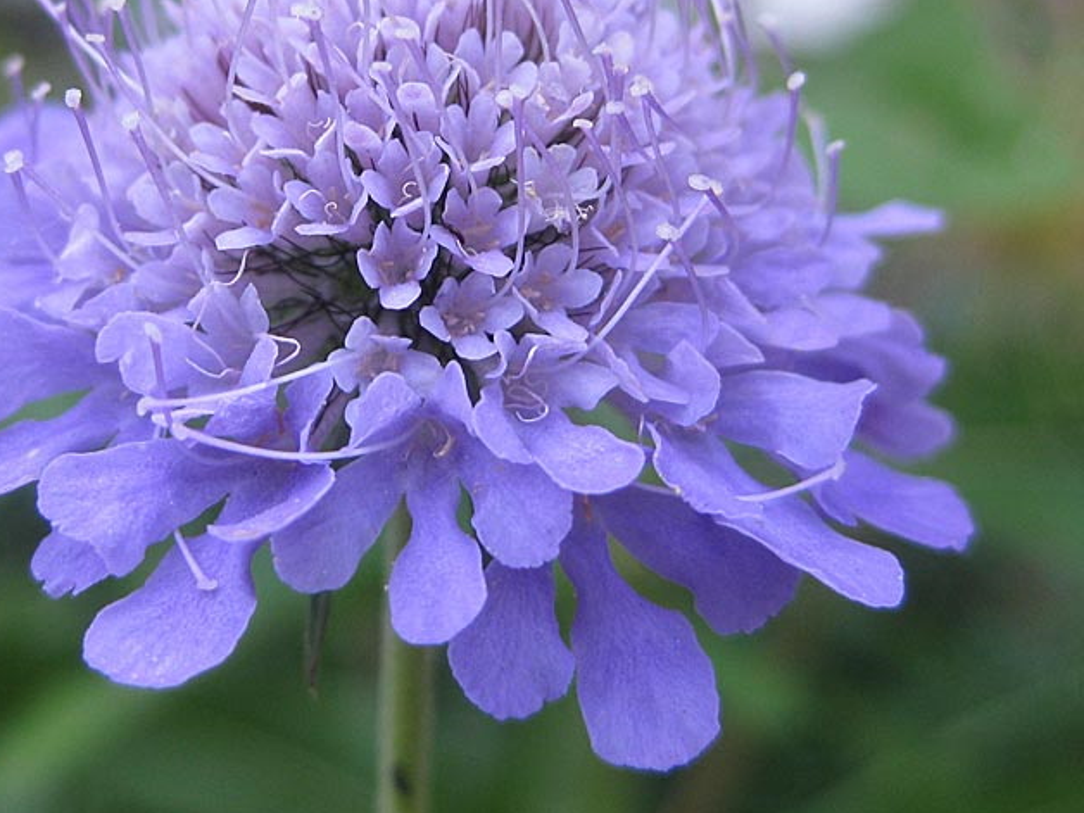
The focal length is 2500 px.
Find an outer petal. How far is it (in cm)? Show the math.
Position in the image: (636, 667)
Edge pixels: (575, 530), (679, 765)
Size in the image = sqrt((679 - 575)**2 + (765 - 530)**2) = 257 px
Real size ~ 1.2 cm
Distance from the camera = focal length * real size / size in the image = 2500 * 1.2 / 257 = 11.7 cm
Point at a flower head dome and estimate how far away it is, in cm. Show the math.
Position in the image: (422, 271)
Edge pixels: (16, 73), (965, 513)
Size in the image = sqrt((965 - 16)**2 + (513 - 73)**2) = 1046 px
Real size ~ 5.1 cm
Distance from the camera = focal length * real size / size in the image = 2500 * 5.1 / 1046 = 12.2 cm
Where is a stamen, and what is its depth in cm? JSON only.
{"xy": [94, 159], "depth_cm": 12.0}
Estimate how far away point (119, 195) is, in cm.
12.7
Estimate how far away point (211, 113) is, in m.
0.127
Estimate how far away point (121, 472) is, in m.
0.113
